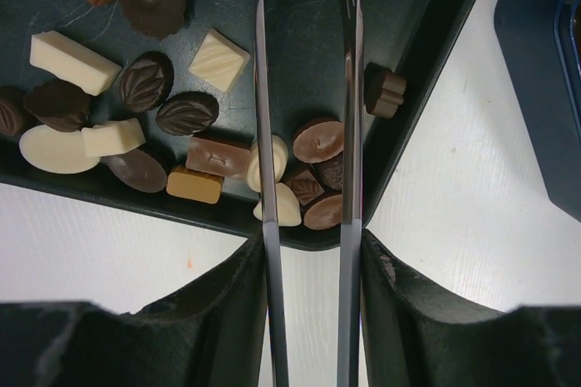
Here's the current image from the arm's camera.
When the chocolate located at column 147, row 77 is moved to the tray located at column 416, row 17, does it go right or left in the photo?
Right
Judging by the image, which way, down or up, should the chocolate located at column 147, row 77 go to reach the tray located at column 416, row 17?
Up
